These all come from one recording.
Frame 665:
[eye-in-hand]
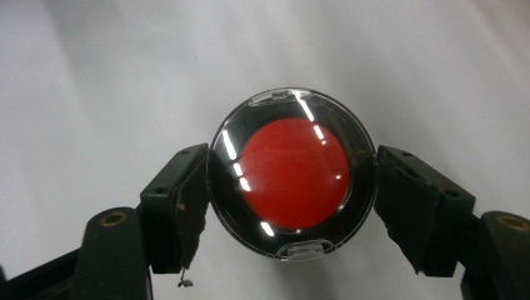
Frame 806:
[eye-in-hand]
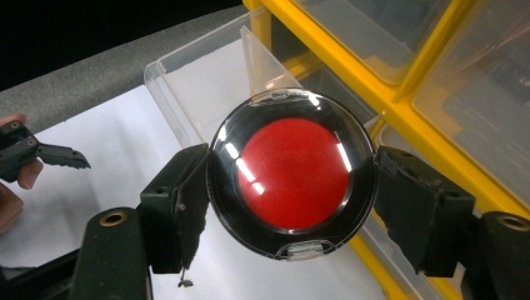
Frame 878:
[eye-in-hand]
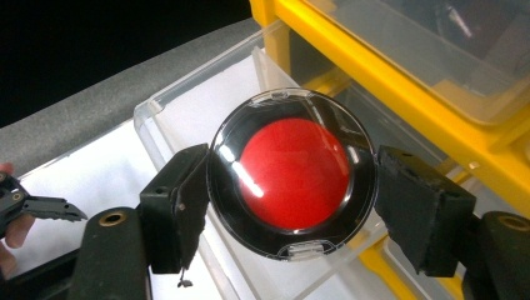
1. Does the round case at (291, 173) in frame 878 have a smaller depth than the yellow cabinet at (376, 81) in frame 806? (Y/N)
Y.
